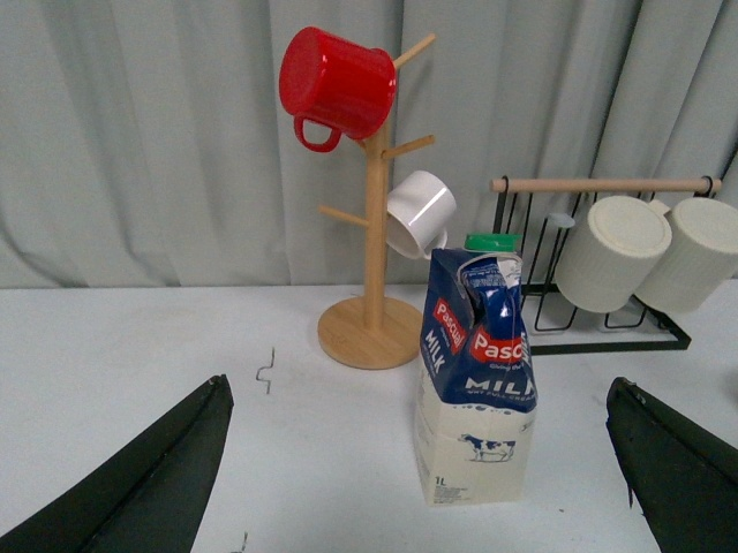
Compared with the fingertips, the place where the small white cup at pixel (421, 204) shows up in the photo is higher.
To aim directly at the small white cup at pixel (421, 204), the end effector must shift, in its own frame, down.
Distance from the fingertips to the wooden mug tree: 407 millimeters.
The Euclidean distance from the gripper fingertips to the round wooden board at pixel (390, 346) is 389 millimeters.
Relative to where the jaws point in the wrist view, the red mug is 28 millimeters up.
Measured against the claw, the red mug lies left.
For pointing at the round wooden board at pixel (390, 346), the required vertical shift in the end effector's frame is down.
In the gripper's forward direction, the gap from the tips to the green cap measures 181 millimeters.
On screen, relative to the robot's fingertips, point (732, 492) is lower.
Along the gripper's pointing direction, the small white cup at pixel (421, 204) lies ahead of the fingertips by 357 millimeters.
